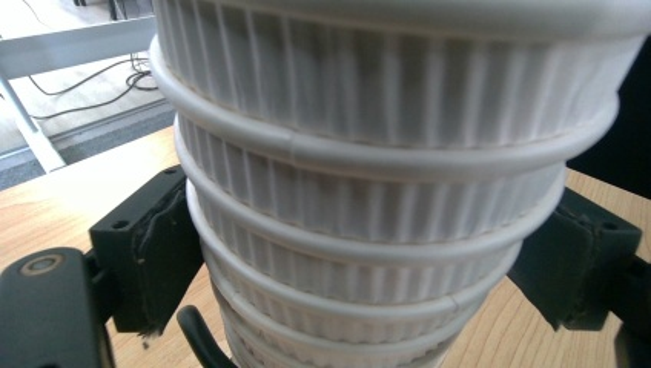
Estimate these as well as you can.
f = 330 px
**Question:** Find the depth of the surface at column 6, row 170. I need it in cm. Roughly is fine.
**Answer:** ~128 cm

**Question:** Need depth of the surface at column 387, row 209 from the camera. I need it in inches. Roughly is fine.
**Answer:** ~2 in

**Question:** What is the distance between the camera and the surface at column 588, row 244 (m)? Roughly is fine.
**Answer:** ~0.07 m

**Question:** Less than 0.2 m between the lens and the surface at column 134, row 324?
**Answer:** Yes

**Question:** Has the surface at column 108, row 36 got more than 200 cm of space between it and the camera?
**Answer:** No

